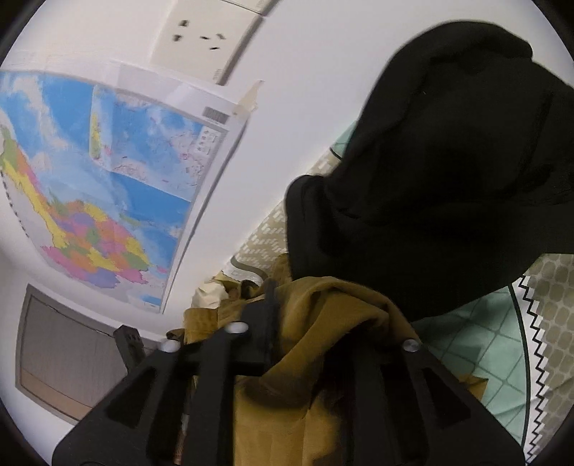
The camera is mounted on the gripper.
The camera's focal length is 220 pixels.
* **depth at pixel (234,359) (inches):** 2.6
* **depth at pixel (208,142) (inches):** 8.9
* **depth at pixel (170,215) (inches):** 12.0
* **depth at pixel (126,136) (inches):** 8.0
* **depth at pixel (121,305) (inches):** 26.9
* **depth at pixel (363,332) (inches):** 3.0
